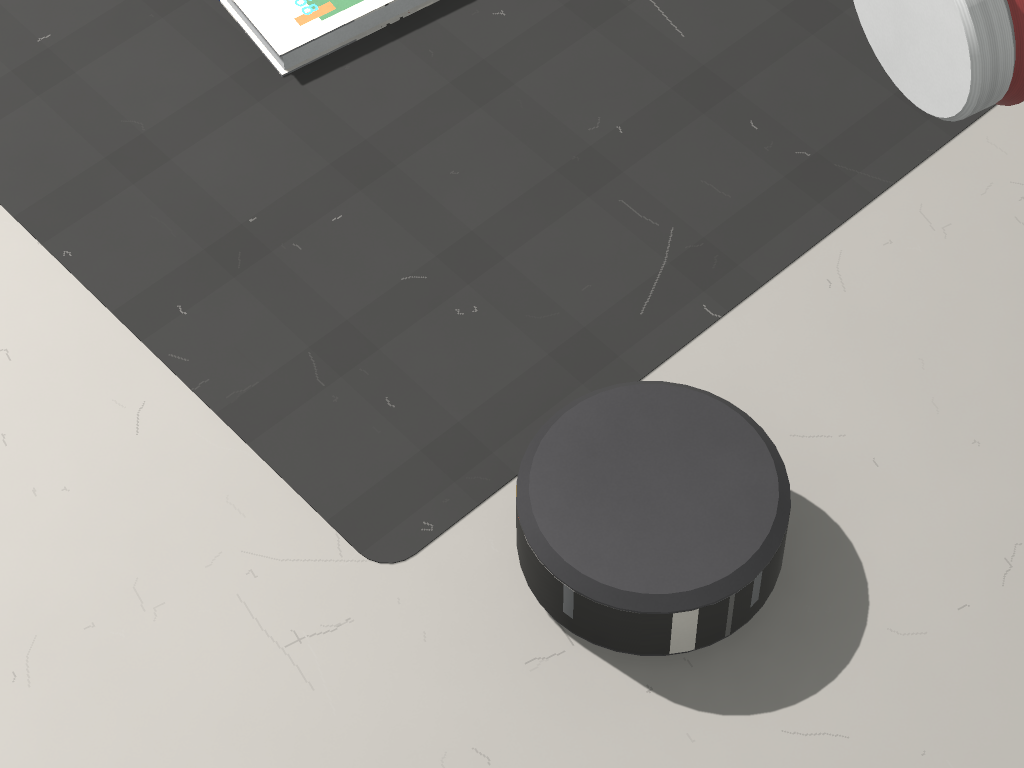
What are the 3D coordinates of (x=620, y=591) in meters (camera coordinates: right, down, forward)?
(0.032, 0.062, 0.726)

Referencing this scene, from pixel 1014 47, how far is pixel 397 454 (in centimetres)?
24.4

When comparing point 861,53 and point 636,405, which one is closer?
point 636,405

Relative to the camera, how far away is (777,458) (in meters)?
0.755

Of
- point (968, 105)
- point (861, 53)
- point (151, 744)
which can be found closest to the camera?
point (968, 105)

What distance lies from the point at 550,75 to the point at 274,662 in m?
0.259

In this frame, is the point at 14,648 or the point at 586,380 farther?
the point at 586,380

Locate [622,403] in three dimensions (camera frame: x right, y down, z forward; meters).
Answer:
(0.035, 0.006, 0.765)

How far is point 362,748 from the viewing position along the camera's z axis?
736 millimetres

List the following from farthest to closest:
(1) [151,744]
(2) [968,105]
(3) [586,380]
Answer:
1. (3) [586,380]
2. (1) [151,744]
3. (2) [968,105]

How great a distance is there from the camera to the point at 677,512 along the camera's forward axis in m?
0.742

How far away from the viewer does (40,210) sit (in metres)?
0.858

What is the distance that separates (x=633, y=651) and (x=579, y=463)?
0.198ft

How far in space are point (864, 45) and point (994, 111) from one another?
55 millimetres

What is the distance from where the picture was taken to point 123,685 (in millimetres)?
749

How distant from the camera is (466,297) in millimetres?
834

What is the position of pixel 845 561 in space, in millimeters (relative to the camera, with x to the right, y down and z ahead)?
(106, 56, 772)

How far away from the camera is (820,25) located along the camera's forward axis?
0.905 meters

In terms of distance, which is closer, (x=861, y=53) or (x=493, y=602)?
(x=493, y=602)

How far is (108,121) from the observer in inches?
34.70

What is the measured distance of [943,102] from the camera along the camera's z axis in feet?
2.293

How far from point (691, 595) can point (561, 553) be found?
0.041 metres

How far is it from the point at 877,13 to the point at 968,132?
173 mm
